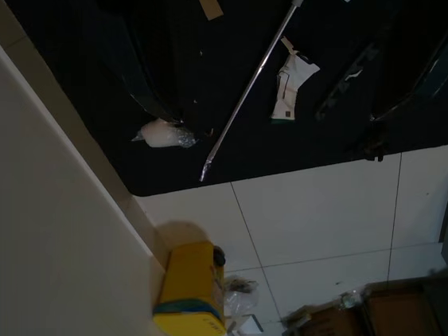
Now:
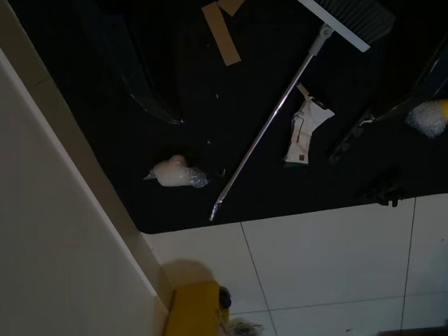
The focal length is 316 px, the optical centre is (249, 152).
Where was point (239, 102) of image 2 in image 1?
[223, 58]
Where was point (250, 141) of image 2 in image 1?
[236, 99]
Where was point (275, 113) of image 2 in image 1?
[260, 69]
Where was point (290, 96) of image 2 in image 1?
[275, 51]
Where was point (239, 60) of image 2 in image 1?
[221, 13]
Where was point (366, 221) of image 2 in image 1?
[353, 177]
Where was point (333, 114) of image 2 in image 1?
[318, 69]
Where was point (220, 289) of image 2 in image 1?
[214, 248]
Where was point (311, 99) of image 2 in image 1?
[296, 53]
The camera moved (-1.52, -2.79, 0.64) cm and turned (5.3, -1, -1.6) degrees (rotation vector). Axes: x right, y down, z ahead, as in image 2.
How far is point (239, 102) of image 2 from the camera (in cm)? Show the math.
Match in image 1: (223, 58)
Lens distortion: small
Corrected for the turn = (223, 58) rotated by (-5.3, 1, 1.6) degrees = (231, 89)
Shift in y = 89 − 102 = -13 px
Pixels from centre = 89 − 152 = -63 px
Depth = (focal length × move down − pixels from centre × move ahead) ÷ shift = (316 × (-2.79) − (-63) × 0.64) ÷ (-13) = (-881.64 − (-40.32)) ÷ (-13) = -841.32 ÷ (-13) = 64.7 cm
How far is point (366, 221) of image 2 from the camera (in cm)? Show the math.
Match in image 1: (353, 177)
Lens distortion: small
Corrected for the turn = (353, 177) rotated by (-5.3, 1, 1.6) degrees = (359, 210)
Shift in y = 210 − 221 = -11 px
Pixels from centre = 210 − 152 = 58 px
Depth = (focal length × move down − pixels from centre × move ahead) ÷ shift = (316 × (-2.79) − 58 × 0.64) ÷ (-11) = (-881.64 − 37.12) ÷ (-11) = -918.76 ÷ (-11) = 83.5 cm
